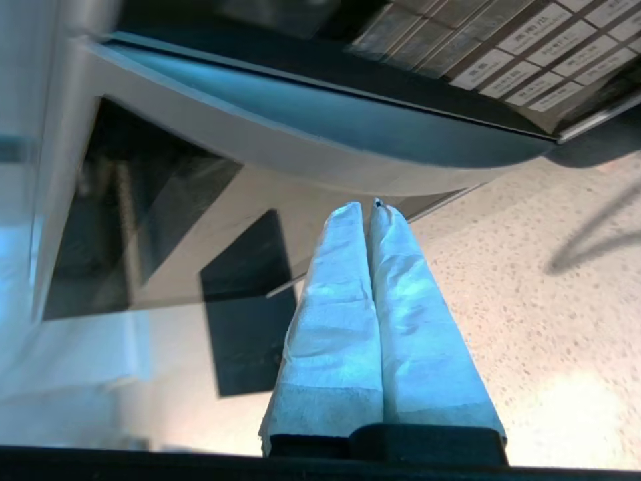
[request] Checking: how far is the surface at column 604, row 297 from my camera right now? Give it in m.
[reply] Roughly 0.271 metres.
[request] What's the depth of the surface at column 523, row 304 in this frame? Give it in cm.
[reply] Roughly 31.2 centimetres.
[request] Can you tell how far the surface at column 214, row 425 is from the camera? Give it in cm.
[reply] Roughly 75.2 centimetres.
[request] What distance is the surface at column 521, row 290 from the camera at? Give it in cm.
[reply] Roughly 31.3 centimetres.
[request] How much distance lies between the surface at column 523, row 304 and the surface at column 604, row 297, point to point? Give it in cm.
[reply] Roughly 5.4 centimetres.
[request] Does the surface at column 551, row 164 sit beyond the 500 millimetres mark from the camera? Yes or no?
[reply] No.
